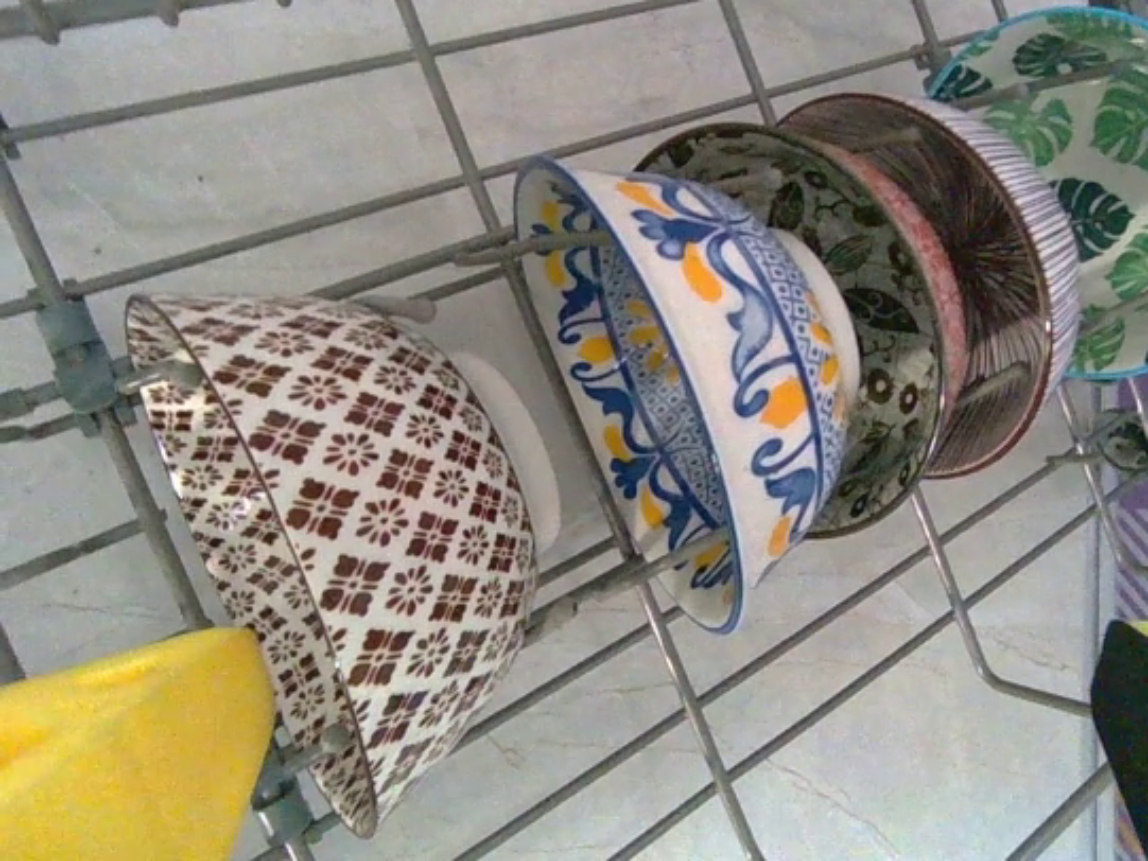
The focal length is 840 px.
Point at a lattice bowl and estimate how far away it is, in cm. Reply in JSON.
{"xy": [340, 522], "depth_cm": 13.0}
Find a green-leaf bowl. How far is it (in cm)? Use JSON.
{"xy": [1125, 183], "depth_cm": 29.8}
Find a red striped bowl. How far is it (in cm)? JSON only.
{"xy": [966, 268], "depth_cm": 20.9}
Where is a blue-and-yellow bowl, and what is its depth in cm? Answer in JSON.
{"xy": [690, 374], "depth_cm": 15.2}
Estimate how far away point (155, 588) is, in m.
0.23
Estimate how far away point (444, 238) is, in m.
0.27
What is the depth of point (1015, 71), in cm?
28.8
